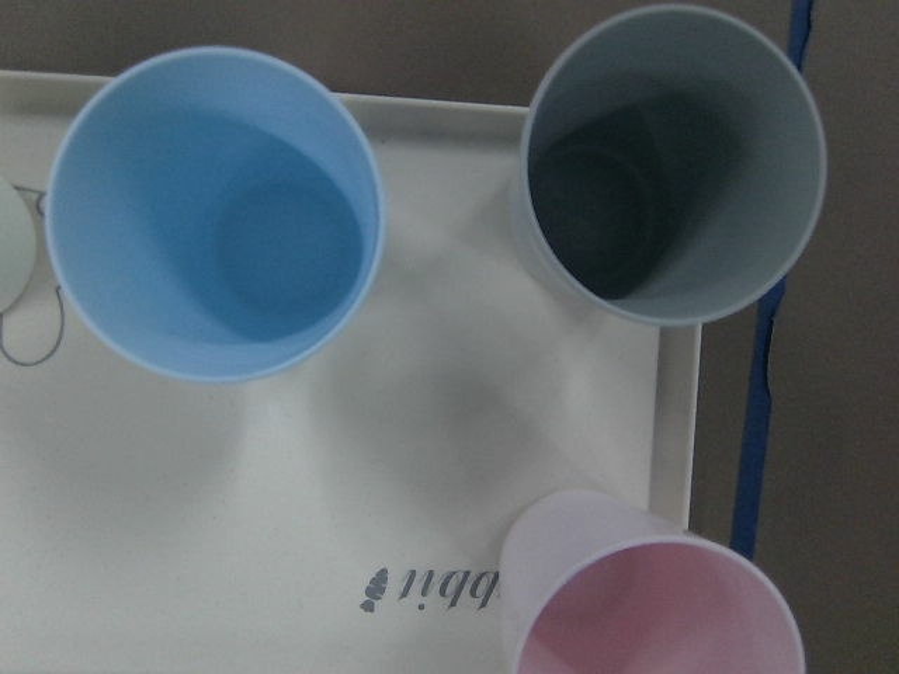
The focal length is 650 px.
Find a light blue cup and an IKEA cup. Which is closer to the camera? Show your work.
Light blue cup: pixel (217, 197), depth ~ 21.7 cm
IKEA cup: pixel (610, 590), depth ~ 24.4 cm
Comparison: 21.7 < 24.4
Closer to the camera: light blue cup
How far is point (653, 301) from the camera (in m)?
0.191
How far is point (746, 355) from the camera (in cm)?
25.0
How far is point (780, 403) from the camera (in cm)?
25.2
